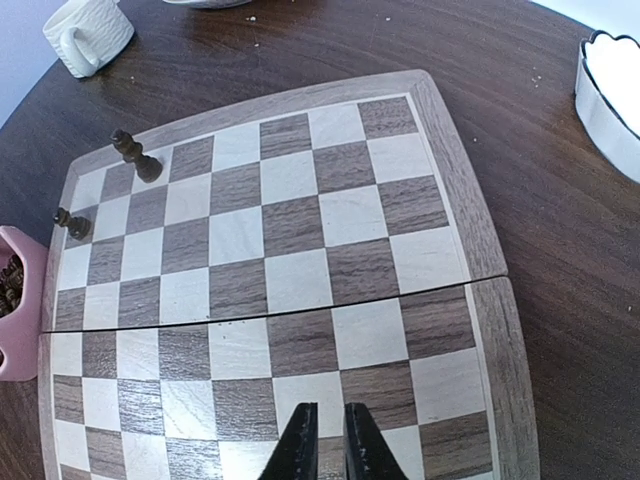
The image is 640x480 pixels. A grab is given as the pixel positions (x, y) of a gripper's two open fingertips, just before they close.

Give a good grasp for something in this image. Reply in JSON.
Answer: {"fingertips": [[57, 257], [97, 196]]}

